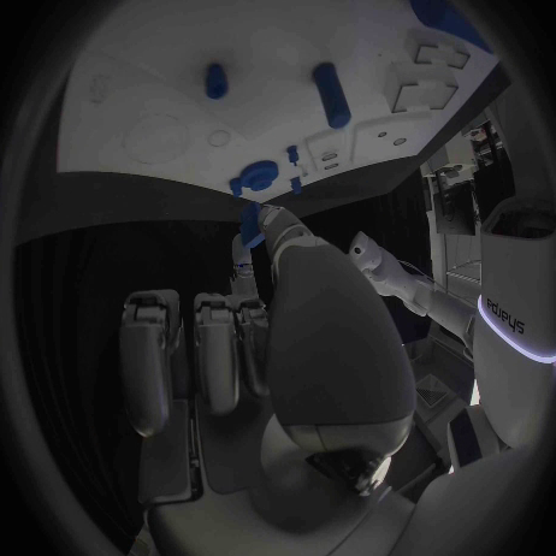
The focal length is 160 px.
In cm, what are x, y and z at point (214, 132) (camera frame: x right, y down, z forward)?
(-6.2, -11.5, 12.8)

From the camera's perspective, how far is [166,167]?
0.14m

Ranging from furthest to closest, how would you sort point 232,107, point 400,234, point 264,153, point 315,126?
1. point 400,234
2. point 264,153
3. point 315,126
4. point 232,107

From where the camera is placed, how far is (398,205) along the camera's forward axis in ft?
3.65

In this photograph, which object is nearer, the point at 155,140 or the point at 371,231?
the point at 155,140

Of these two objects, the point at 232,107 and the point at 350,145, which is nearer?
the point at 232,107

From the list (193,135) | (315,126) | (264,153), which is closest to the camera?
(193,135)

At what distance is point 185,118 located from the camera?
9.6 centimetres

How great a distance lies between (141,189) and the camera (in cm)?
15.8

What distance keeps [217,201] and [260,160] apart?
0.15 metres

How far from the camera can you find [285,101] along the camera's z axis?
0.10 meters

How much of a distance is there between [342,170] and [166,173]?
31.4 cm

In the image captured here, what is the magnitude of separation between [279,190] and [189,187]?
0.20 metres

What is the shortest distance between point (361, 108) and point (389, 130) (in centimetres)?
6.5

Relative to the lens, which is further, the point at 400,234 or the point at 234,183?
the point at 400,234

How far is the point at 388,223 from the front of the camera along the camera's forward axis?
1171mm

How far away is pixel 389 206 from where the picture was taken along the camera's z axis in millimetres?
1156

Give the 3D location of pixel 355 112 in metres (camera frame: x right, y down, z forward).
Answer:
(0.087, -0.149, 0.132)

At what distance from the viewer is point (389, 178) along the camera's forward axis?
0.39 meters

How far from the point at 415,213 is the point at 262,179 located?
1.50 meters

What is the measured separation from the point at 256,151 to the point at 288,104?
8.4 centimetres

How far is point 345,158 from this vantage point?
0.23 meters

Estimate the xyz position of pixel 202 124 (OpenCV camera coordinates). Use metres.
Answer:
(-0.068, -0.111, 0.111)
